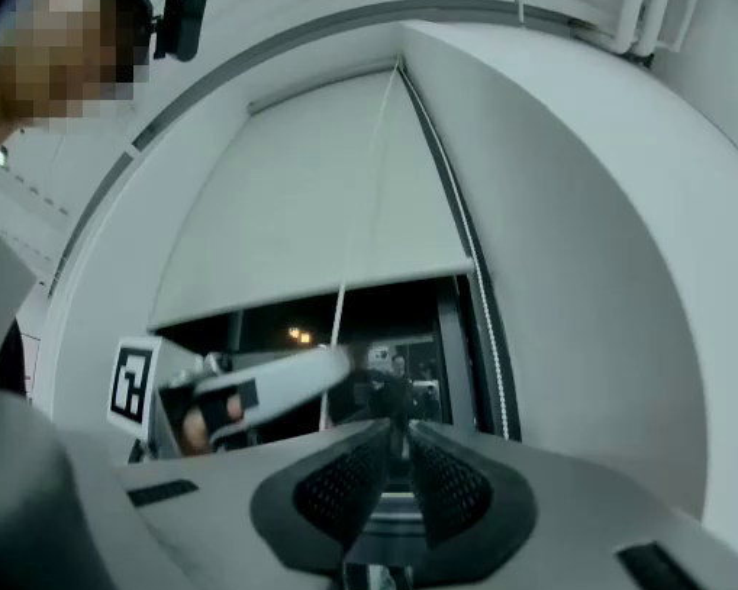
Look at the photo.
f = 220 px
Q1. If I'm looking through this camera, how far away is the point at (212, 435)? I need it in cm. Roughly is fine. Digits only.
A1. 11

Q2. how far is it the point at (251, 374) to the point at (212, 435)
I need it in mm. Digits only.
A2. 50

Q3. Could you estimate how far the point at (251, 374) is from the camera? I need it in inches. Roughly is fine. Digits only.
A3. 5

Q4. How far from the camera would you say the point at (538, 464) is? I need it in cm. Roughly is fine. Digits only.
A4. 5

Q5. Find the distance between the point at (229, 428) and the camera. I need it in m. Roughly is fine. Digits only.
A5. 0.11

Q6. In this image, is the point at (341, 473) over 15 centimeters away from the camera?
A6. no

